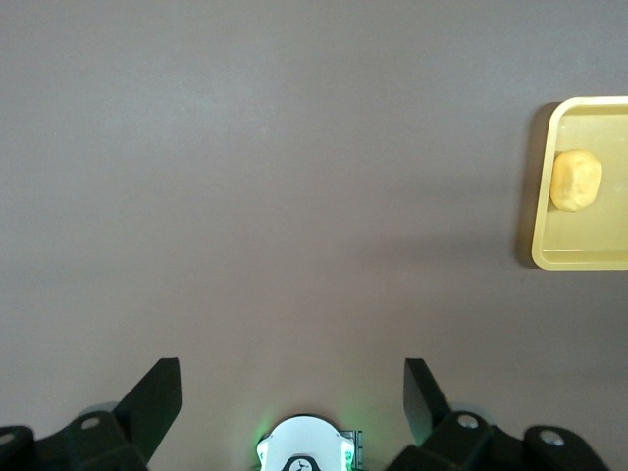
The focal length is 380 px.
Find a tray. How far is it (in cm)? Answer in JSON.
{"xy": [542, 206], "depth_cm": 58.7}
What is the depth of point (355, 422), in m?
0.715
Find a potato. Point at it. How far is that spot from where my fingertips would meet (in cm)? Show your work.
Where the fingertips would meet: at (293, 383), depth ≈ 16.4 cm
Potato: at (576, 179), depth ≈ 55.1 cm
Forward = object depth − fingertip depth = 55.1 − 16.4 = 38.7 cm
Right of the fingertips ≈ 39.0 cm
Down from the fingertips ≈ -15.1 cm
Total distance = √(forward² + right² + down²) = √(38.7² + 39.0² + (-15.1)²) = 57.0 cm
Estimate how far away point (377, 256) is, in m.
0.632
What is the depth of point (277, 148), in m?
0.594
